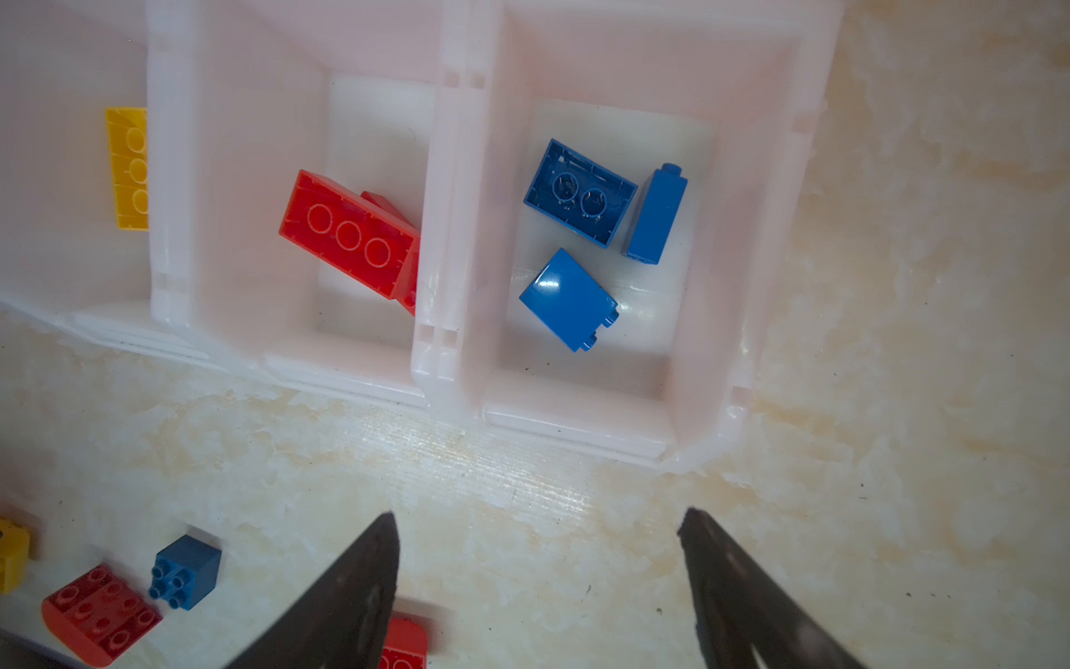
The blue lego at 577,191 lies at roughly 19.0 centimeters from the camera.
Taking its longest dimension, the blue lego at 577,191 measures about 4.8 centimeters.
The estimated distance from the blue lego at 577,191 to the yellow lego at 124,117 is 26.0 centimeters.
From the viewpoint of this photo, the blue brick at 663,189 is 17.2 centimeters away.
